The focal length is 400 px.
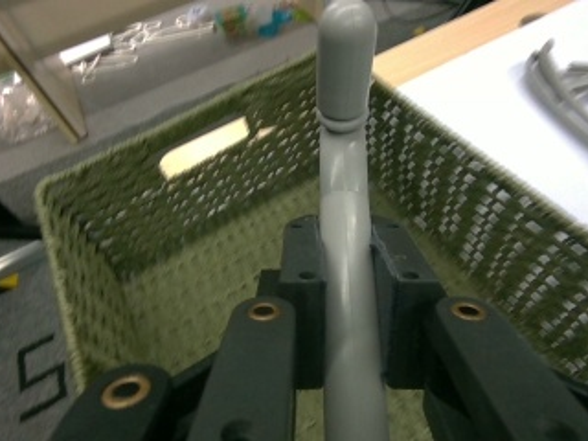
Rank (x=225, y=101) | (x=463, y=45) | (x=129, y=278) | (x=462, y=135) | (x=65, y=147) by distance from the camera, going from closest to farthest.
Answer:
(x=225, y=101), (x=129, y=278), (x=462, y=135), (x=463, y=45), (x=65, y=147)

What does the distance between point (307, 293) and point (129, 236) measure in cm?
31.0

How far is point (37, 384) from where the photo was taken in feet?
3.40

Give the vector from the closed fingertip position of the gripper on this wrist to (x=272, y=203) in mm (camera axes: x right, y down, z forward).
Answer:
(-34, -24, 277)

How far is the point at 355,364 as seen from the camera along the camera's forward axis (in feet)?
0.27

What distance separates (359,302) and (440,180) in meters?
0.22

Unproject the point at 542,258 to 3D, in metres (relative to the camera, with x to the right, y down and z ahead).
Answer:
(0.146, 0.022, 0.228)

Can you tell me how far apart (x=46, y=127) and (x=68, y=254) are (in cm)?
170.7

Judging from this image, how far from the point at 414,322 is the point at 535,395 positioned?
2.8 cm

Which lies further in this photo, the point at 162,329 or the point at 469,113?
the point at 469,113

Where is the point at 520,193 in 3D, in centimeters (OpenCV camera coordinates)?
(12.8, -1.5, 21.9)

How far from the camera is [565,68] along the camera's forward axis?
1.463ft

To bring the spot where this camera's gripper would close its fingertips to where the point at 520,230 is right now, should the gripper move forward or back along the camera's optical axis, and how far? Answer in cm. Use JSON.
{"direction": "forward", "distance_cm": 12.0}

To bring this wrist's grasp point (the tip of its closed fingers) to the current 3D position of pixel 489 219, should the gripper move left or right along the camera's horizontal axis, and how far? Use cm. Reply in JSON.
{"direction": "right", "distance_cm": 11.3}

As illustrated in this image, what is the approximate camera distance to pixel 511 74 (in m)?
0.46

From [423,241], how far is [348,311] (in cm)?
26.6

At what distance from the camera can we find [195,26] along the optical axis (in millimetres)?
2079

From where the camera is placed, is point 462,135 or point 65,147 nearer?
point 462,135

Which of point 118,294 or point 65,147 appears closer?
point 118,294

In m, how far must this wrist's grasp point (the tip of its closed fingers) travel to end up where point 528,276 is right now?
0.19

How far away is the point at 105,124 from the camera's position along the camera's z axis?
66.33 inches

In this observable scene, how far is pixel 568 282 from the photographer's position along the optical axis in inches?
8.58

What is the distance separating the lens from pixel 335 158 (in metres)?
0.12

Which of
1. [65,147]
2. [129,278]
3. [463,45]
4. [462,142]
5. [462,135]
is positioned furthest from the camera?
[65,147]

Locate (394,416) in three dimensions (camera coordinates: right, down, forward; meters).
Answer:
(0.067, 0.132, 0.265)

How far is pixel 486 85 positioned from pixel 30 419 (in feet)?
3.95

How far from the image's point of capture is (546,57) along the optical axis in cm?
41.4
